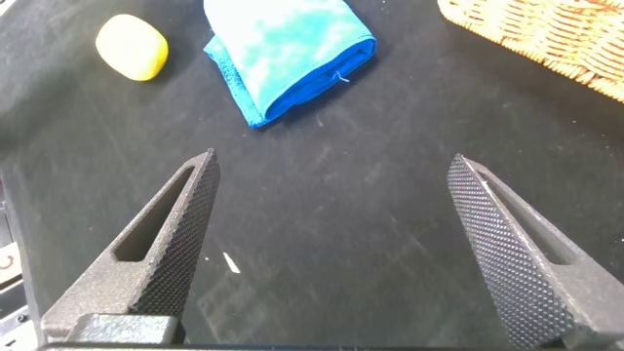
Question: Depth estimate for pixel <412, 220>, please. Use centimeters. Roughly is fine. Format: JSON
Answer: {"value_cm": 22}

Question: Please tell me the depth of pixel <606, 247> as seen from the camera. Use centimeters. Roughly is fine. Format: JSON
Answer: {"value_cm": 18}

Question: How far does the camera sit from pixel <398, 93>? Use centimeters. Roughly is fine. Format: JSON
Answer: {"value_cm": 25}

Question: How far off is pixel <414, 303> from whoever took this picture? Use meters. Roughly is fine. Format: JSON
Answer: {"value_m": 0.20}

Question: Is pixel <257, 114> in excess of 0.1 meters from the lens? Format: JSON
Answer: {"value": true}

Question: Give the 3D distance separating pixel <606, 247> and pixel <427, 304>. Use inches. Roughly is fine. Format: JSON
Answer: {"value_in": 4}

